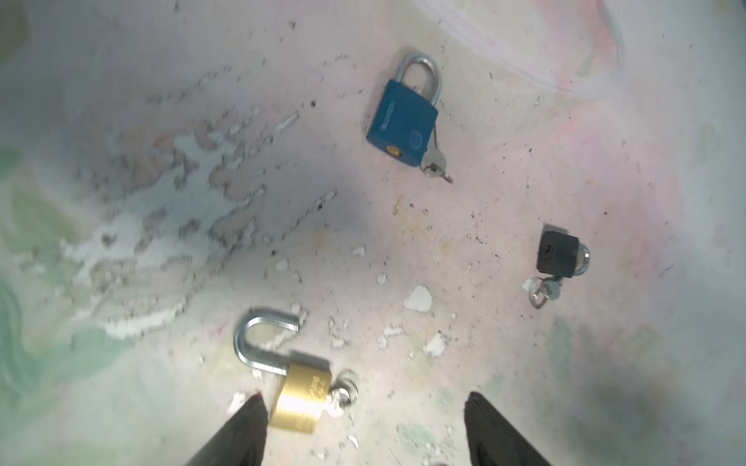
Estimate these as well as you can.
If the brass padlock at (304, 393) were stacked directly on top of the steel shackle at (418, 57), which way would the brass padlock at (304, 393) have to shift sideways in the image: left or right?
right
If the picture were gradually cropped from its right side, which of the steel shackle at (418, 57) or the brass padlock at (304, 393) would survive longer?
the brass padlock
